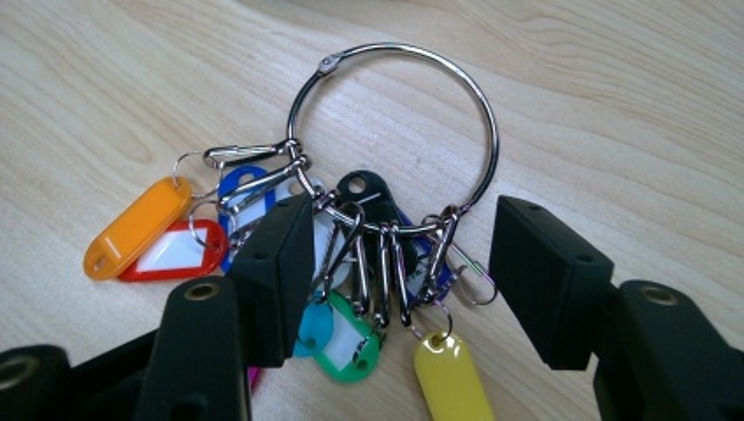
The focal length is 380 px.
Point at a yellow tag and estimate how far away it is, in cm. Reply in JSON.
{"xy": [443, 362], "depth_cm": 13.5}
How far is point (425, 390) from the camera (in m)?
0.133
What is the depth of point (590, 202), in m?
0.160
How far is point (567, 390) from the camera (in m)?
0.142
